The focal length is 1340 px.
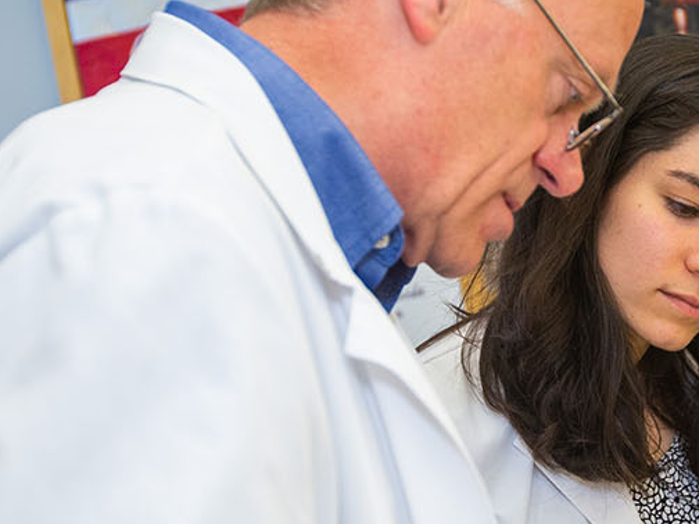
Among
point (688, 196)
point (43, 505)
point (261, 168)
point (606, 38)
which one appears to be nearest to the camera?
point (43, 505)

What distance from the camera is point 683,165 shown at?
154 centimetres

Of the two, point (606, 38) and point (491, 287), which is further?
point (491, 287)

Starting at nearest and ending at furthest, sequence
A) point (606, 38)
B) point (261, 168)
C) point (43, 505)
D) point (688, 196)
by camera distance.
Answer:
1. point (43, 505)
2. point (261, 168)
3. point (606, 38)
4. point (688, 196)

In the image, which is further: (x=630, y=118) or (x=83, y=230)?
(x=630, y=118)

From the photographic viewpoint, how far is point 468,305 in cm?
200

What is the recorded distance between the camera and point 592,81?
939 mm

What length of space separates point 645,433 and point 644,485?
0.09 meters

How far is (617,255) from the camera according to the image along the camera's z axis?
5.15 ft

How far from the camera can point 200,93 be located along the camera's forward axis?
2.67 feet

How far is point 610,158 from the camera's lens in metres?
1.56

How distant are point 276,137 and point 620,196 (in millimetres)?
842

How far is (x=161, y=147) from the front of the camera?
0.72m

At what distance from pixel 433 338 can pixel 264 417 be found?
3.82ft

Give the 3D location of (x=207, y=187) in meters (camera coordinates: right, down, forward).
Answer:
(-0.07, -0.04, 0.71)

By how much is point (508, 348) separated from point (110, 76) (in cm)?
121

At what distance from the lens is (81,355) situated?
2.04ft

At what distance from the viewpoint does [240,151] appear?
779 mm

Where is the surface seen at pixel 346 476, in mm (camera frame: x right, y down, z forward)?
(-1, 123, 773)

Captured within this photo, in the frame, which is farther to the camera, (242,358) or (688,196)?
(688,196)

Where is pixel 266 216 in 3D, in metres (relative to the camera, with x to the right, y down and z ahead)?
(-0.04, -0.02, 0.75)

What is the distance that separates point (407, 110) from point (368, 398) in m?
0.19

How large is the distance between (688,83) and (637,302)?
0.27 metres
